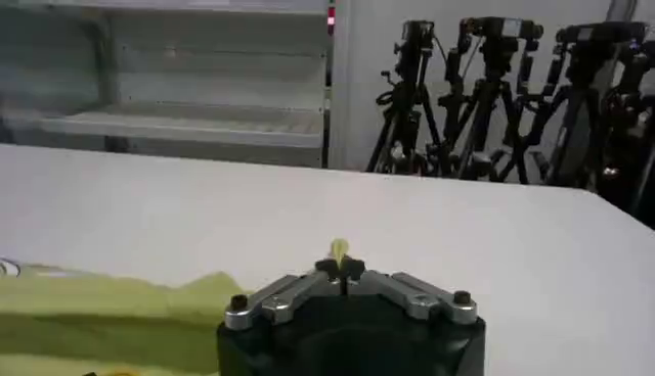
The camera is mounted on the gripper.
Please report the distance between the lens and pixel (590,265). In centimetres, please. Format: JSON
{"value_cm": 36.3}
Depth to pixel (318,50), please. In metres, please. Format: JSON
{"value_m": 1.230}
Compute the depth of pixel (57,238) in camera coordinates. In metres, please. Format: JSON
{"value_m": 0.366}
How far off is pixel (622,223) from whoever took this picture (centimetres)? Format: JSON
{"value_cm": 44.9}
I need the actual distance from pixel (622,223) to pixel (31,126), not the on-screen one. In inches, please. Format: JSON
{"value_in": 58.9}
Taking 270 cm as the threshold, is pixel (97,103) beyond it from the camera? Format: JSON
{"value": false}
